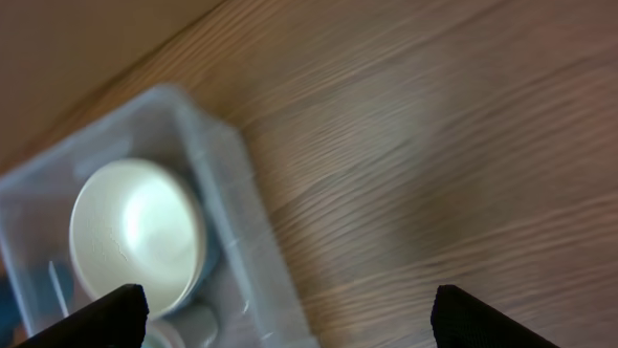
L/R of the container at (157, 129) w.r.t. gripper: left
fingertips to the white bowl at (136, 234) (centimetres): 38
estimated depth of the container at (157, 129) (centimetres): 34
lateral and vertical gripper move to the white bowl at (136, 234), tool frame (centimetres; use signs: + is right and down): -19, 17
